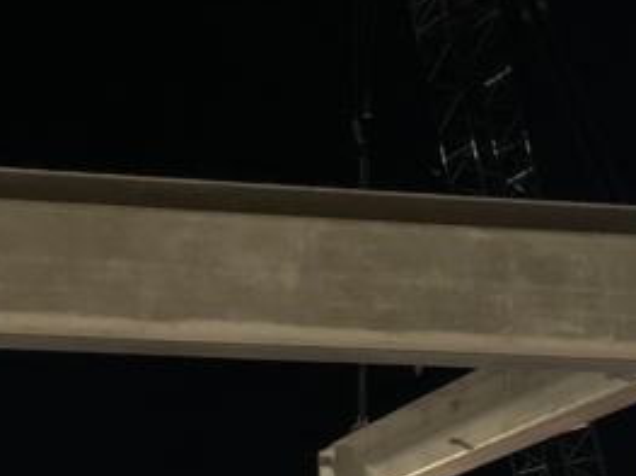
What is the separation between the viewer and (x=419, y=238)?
18.0m

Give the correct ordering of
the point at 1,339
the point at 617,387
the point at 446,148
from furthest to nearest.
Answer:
the point at 446,148
the point at 617,387
the point at 1,339

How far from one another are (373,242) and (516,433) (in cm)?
671

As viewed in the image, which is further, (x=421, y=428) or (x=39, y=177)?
(x=421, y=428)

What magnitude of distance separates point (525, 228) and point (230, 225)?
2621 mm

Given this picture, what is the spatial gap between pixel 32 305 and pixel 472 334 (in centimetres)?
381

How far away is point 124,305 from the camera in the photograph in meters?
17.8

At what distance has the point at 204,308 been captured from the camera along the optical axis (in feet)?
58.3

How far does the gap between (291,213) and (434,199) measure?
127cm

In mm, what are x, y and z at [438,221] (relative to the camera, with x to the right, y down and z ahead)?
(1082, -152, 18053)

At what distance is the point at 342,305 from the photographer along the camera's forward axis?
17881 millimetres

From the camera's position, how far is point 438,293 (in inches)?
706

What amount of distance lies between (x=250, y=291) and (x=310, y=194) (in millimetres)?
1006

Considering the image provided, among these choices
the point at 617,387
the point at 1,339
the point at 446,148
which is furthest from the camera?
the point at 446,148

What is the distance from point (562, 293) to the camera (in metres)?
17.9

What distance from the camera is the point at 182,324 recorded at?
17691mm

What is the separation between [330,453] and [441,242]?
31.4 feet

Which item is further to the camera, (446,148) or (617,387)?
(446,148)

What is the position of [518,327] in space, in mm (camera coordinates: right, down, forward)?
(1784, 796, 17883)

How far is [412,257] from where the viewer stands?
1799cm

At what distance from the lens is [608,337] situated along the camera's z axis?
17851 mm

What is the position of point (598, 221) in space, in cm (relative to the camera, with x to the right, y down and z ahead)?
(252, -16, 1803)
